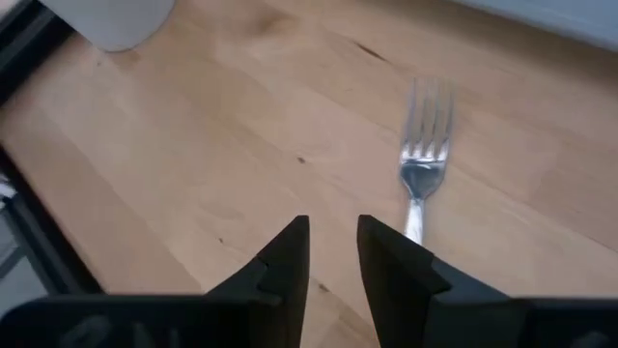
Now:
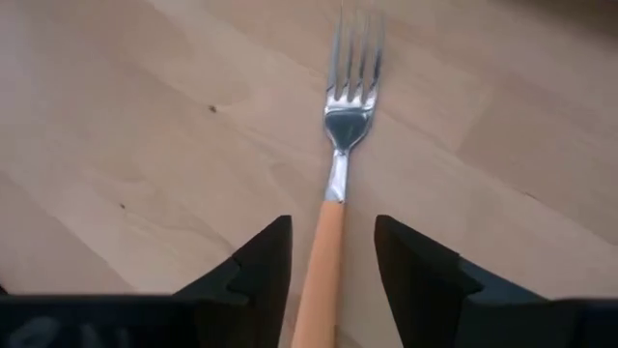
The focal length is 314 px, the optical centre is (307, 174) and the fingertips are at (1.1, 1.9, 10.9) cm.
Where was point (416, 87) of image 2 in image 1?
[485, 145]
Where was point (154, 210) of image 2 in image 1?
[247, 245]
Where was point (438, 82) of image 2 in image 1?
[506, 141]
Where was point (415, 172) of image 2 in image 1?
[487, 220]
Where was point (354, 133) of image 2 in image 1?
[428, 184]
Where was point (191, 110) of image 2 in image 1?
[281, 160]
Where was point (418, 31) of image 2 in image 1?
[485, 98]
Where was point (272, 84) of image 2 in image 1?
[354, 140]
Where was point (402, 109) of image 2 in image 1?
[472, 164]
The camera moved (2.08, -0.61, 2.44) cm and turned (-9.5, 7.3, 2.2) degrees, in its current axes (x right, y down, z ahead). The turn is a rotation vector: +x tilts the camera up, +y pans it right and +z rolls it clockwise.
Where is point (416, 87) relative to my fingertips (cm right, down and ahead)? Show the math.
Match in image 1: (485, 145)
Lens distortion: small
Without the rotation = (485, 145) rotated by (9.5, -7.3, -2.2) degrees = (438, 89)
Shift in x = 438 - 416 = 22 px
Pixels from centre = 438 - 307 = 131 px
Depth = (focal length * move right - pixels from centre * move ahead) / shift = (314 * 2.08 - 131 * 2.44) / 22 = (653.12 - 319.64) / 22 = 333.48 / 22 = 15.2 cm
Right of the camera = (x - centre x) * depth / focal length = (416 - 307) * 15.2 / 314 = 5.3 cm
Down from the camera = (y - centre y) * depth / focal length = (87 - 174) * 15.2 / 314 = -4.2 cm
Offset = (right, down, depth) - fingertips = (5.3, -4.2, 15.2) - (1.1, 1.9, 10.9) = (4.2, -6.1, 4.3) cm
Between the fingers? no
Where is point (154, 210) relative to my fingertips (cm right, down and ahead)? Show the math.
Match in image 1: (247, 245)
Lens distortion: small
Without the rotation = (247, 245) rotated by (9.5, -7.3, -2.2) degrees = (208, 196)
Shift in x = 208 - 154 = 54 px
Pixels from centre = 208 - 307 = -99 px
Depth = (focal length * move right - pixels from centre * move ahead) / shift = (314 * 2.08 - (-99) * 2.44) / 54 = (653.12 - (-241.56)) / 54 = 894.68 / 54 = 16.6 cm
Right of the camera = (x - centre x) * depth / focal length = (154 - 307) * 16.6 / 314 = -8.1 cm
Down from the camera = (y - centre y) * depth / focal length = (210 - 174) * 16.6 / 314 = 1.9 cm
Offset = (right, down, depth) - fingertips = (-8.1, 1.9, 16.6) - (1.1, 1.9, 10.9) = (-9.2, 0.0, 5.7) cm
Between the fingers? no
